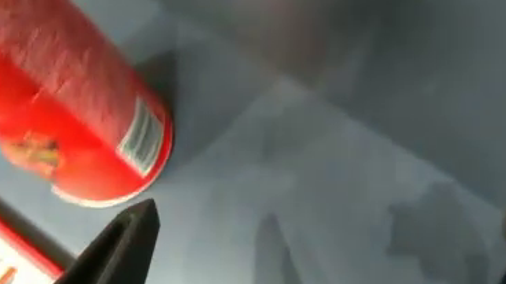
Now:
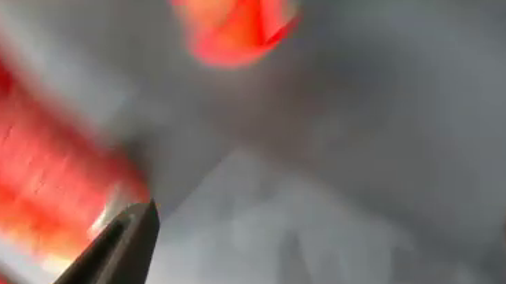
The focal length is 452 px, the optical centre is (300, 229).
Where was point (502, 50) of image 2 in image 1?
out of view
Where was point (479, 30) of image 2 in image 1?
out of view
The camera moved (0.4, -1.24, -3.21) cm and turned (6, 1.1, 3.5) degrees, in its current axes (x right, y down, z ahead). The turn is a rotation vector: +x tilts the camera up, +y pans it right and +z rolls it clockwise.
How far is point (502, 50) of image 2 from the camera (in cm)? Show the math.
Match in image 1: out of view, so can't triangulate
Depth by eye ≈ 31.8 cm
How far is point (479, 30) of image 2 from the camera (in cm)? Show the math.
Match in image 1: out of view, so can't triangulate
Depth by eye ≈ 32.2 cm
